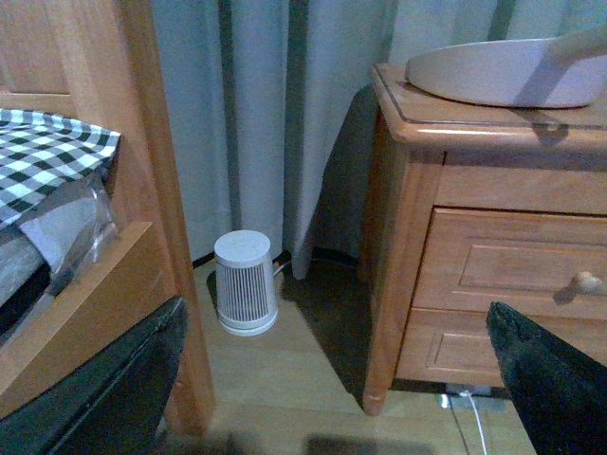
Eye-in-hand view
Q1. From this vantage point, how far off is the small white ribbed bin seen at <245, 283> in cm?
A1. 72.8 cm

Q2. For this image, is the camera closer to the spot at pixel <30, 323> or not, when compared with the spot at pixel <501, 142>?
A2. yep

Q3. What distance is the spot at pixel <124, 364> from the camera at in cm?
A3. 7.4 cm

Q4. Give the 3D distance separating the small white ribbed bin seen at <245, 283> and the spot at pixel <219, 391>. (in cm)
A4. 20.0 cm

